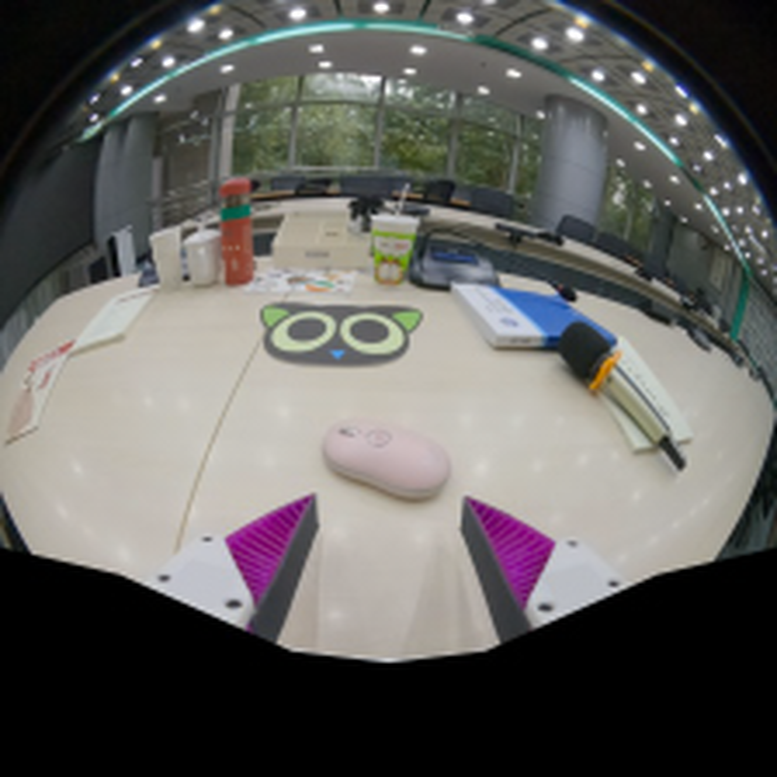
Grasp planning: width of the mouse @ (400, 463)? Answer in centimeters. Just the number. 4.7
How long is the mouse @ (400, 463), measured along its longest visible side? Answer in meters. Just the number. 0.103
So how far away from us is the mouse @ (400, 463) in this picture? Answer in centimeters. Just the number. 22.5
